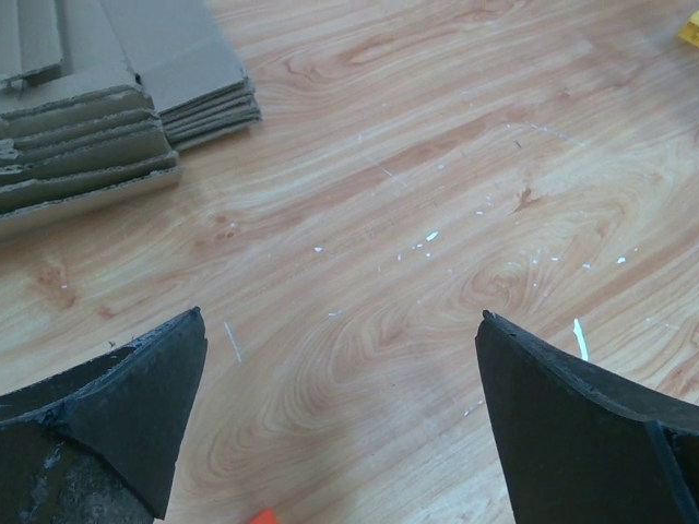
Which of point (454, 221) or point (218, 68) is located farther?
point (454, 221)

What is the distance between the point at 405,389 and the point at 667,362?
160 mm

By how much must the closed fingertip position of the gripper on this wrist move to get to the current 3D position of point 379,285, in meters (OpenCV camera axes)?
(0.019, -0.005, 0.119)

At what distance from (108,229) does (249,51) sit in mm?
163

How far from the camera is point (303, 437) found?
0.23 m

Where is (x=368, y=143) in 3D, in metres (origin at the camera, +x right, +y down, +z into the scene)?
(0.012, -0.078, 0.312)

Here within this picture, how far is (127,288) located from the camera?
0.804ft

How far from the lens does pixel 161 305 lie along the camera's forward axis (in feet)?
0.80

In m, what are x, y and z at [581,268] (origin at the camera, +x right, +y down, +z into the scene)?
(0.145, 0.004, 0.295)

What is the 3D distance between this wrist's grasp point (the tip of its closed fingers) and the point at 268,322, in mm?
109

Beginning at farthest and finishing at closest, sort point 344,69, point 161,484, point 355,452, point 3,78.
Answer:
point 344,69
point 3,78
point 355,452
point 161,484

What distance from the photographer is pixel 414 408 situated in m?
0.24

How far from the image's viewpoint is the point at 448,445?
0.23m

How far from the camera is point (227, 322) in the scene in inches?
9.67

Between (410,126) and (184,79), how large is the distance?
14.8 centimetres

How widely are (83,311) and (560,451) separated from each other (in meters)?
0.23

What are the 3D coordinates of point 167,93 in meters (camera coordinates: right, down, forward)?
(-0.100, -0.093, 0.259)

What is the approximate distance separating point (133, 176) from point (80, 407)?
0.535 feet

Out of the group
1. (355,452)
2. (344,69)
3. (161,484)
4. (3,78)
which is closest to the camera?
(161,484)

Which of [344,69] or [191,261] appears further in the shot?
[344,69]

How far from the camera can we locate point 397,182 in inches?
11.88

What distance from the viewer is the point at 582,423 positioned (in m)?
0.09

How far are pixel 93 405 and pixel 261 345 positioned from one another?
0.536ft

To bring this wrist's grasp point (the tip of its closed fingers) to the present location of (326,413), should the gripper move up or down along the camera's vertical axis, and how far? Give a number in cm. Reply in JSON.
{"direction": "down", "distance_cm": 5.6}

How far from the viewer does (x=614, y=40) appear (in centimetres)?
40.3

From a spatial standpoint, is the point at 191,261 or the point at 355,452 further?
the point at 191,261

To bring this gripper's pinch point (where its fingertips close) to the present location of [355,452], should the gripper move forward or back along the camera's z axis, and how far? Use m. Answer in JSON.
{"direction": "forward", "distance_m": 0.078}
